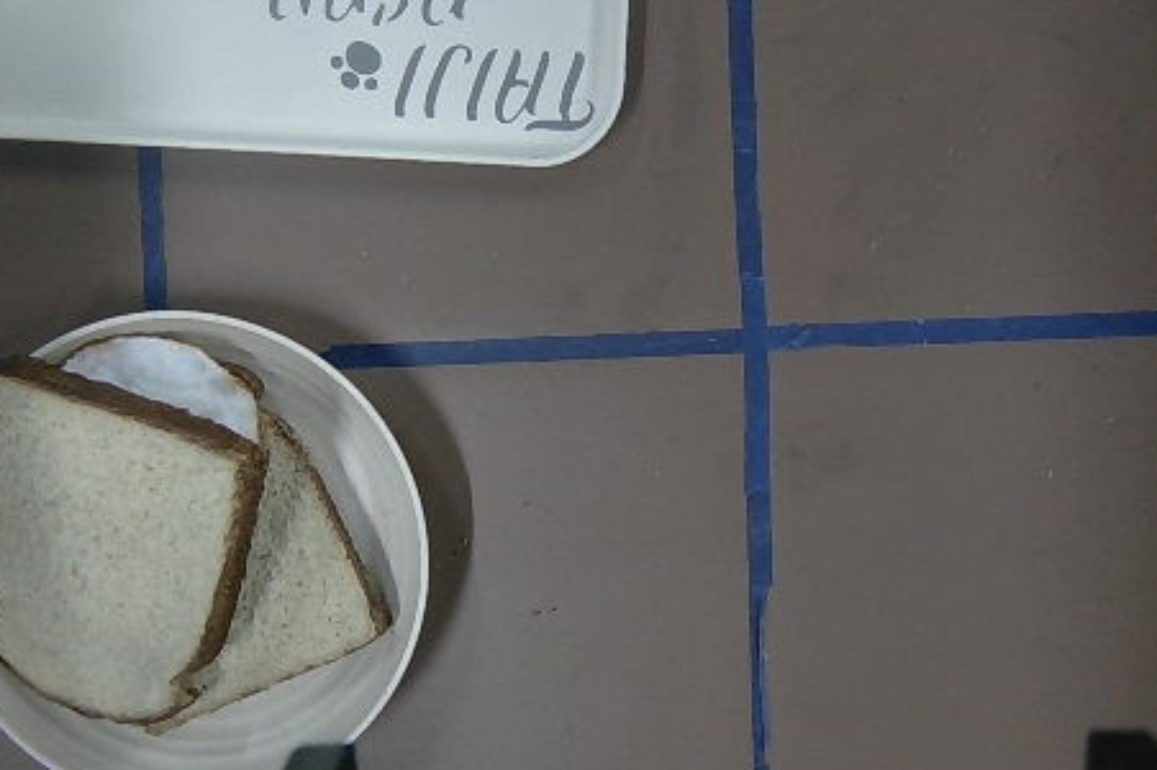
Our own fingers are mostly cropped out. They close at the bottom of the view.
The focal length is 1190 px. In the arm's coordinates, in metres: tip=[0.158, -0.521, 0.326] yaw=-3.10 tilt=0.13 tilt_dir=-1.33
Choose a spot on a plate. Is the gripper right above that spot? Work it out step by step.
Plate: pixel (219, 758)
Where the gripper would land: (680, 486)
Gap right in the image ≈ -0.192 m
Gap up in the image ≈ -0.108 m
Image right, in the arm's axes = (cos(yaw), sin(yaw)) = (cos(-3.10), sin(-3.10)) = (-0.999, -0.042)
Image up, in the arm's axes = (-sin(yaw), cos(yaw)) = (0.042, -0.999)
Move = gap right × image right + gap up × image up = -0.192 × (-0.999, -0.042) + (-0.108) × (0.042, -0.999) = (0.187, 0.116) m
Target = tip + move = (0.158, -0.521) + (0.187, 0.116) = (0.345, -0.405) m
Length of the move = √(0.187² + 0.116²) = 0.220 m
Lined up (within 0.02 m)? 0.220 ≥ 0.02, so no
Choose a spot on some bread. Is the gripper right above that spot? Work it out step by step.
Bread: pixel (121, 499)
Where the gripper would land: (680, 486)
Gap right in the image ≈ -0.213 m
Gap up in the image ≈ 0.003 m
Image right, in the arm's axes = (cos(yaw), sin(yaw)) = (cos(-3.10), sin(-3.10)) = (-0.999, -0.042)
Image up, in the arm's axes = (-sin(yaw), cos(yaw)) = (0.042, -0.999)
Move = gap right × image right + gap up × image up = -0.213 × (-0.999, -0.042) + 0.003 × (0.042, -0.999) = (0.213, 0.006) m
Target = tip + move = (0.158, -0.521) + (0.213, 0.006) = (0.371, -0.515) m
Length of the move = √(0.213² + 0.006²) = 0.213 m
Lined up (within 0.02 m)? 0.213 ≥ 0.02, so no
